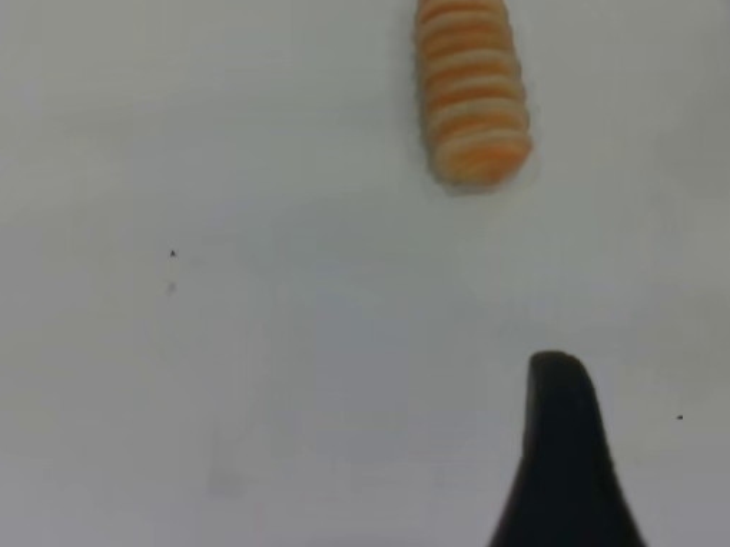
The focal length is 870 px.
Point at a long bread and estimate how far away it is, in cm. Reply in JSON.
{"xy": [473, 79], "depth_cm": 52.3}
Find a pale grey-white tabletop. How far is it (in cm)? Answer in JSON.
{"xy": [208, 291], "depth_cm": 49.9}
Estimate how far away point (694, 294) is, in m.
0.52
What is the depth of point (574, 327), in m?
0.50
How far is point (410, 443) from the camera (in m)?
0.47
